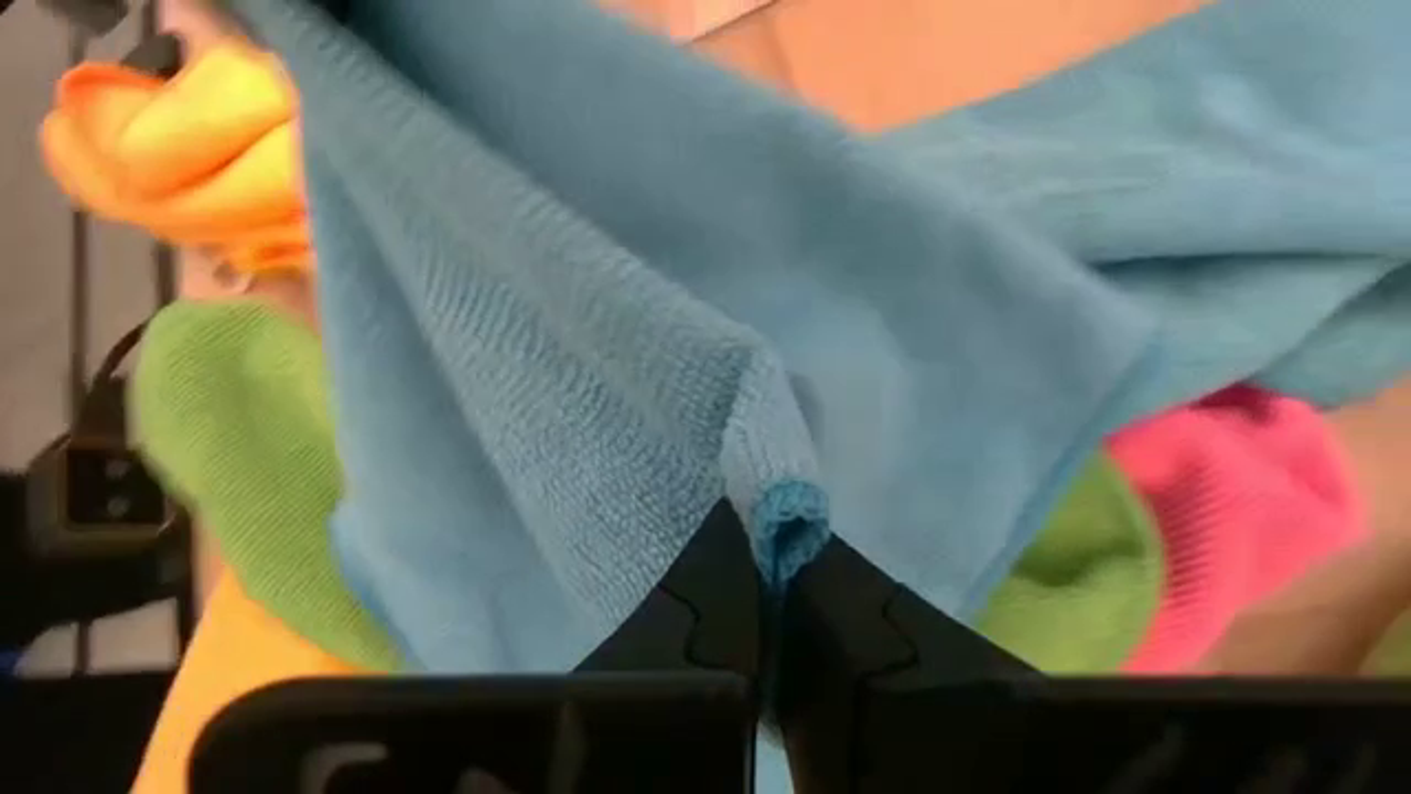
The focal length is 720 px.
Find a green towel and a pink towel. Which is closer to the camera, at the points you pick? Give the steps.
Green towel: at (232, 422), depth ≈ 23.8 cm
Pink towel: at (1231, 464), depth ≈ 14.1 cm
Depths: 14.1 < 23.8
Closer to the camera: pink towel
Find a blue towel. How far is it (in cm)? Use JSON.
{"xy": [1143, 188], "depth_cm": 15.4}
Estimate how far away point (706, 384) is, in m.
0.108
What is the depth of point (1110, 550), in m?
0.147
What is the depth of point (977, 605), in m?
0.152
